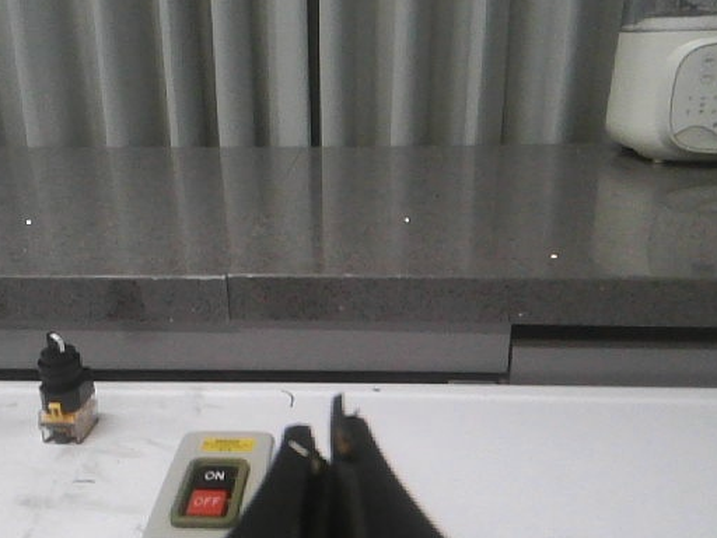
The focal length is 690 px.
> How far do the arm's fingertips sit from the switch box at (217,470)? Use mm. Answer in JSON.
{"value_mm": 269}
